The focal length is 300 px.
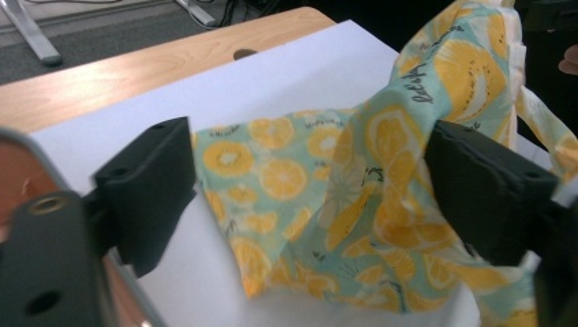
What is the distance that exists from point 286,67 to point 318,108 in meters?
0.09

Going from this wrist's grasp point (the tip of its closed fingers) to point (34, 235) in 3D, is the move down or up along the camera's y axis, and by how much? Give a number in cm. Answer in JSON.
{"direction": "down", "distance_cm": 1.9}

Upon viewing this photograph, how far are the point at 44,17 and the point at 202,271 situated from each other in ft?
5.25

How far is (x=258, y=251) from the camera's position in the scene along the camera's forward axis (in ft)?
0.81

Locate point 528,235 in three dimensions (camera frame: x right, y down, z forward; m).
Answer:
(0.056, 0.017, 0.069)

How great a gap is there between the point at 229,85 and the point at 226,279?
0.770 ft

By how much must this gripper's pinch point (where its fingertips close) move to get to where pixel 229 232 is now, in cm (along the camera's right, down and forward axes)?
(-5.6, 6.3, 14.6)

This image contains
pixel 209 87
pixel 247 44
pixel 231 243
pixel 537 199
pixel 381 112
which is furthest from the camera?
pixel 247 44

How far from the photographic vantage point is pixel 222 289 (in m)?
0.23

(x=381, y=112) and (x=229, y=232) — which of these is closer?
(x=381, y=112)

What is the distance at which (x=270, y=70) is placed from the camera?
412mm

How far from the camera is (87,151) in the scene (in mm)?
274

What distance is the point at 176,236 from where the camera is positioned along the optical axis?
0.25 metres

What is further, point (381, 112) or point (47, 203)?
point (381, 112)

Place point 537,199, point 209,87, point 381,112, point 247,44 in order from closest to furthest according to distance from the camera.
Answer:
point 537,199 < point 381,112 < point 209,87 < point 247,44

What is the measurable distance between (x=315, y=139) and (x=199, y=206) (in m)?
0.15

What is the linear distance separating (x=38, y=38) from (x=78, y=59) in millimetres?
154

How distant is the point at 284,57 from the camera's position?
0.44 meters

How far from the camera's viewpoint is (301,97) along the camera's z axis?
390 millimetres

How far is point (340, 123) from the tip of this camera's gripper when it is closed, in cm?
27.1

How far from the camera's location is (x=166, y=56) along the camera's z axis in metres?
0.40

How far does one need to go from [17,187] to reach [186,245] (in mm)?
121

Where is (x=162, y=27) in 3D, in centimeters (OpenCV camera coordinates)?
(-63.2, -68.1, 147.2)

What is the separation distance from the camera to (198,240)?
0.25m

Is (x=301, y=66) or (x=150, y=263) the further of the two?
(x=301, y=66)

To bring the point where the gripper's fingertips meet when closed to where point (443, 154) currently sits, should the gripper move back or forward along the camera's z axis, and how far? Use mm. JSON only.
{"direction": "back", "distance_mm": 22}

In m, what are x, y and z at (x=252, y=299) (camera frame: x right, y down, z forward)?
(-0.029, 0.107, 0.234)
